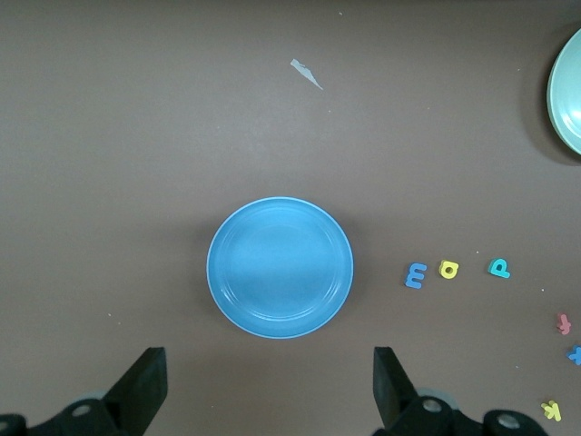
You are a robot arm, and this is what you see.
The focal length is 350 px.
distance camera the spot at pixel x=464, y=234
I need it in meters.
0.511 meters
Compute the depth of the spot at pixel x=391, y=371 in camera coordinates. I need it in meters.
0.126 meters
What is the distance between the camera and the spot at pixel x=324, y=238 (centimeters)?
48.9 centimeters
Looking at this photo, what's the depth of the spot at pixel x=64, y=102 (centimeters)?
44.9 centimeters
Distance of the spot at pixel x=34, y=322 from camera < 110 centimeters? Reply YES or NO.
YES
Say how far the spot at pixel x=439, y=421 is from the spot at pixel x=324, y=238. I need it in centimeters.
39.3 centimeters
